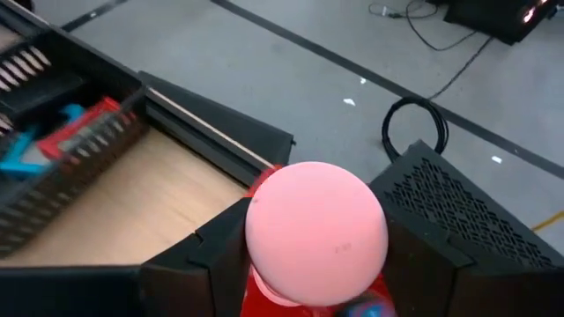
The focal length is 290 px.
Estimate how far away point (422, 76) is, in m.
1.52
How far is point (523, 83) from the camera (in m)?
1.55
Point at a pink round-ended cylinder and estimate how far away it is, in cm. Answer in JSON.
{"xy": [316, 231], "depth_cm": 8.5}
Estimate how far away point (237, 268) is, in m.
0.08
